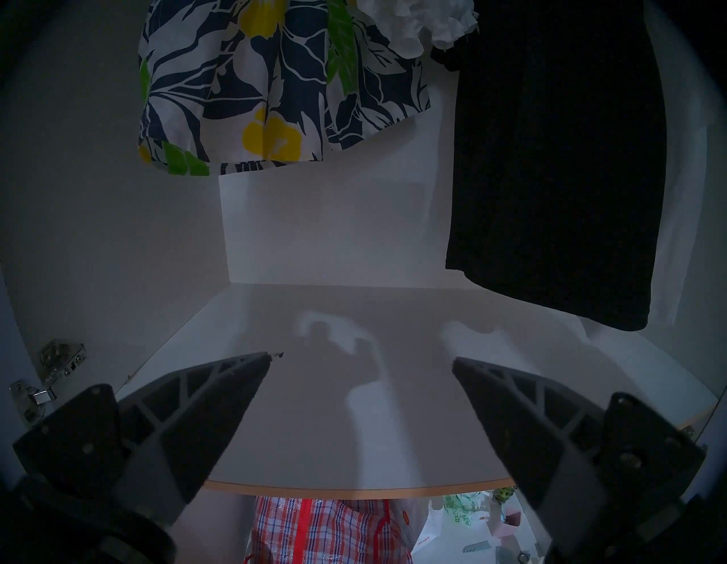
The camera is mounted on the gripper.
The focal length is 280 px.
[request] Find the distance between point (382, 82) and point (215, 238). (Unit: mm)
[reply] 510 mm
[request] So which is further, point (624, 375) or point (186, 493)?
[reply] point (624, 375)
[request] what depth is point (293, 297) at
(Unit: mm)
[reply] 682 mm
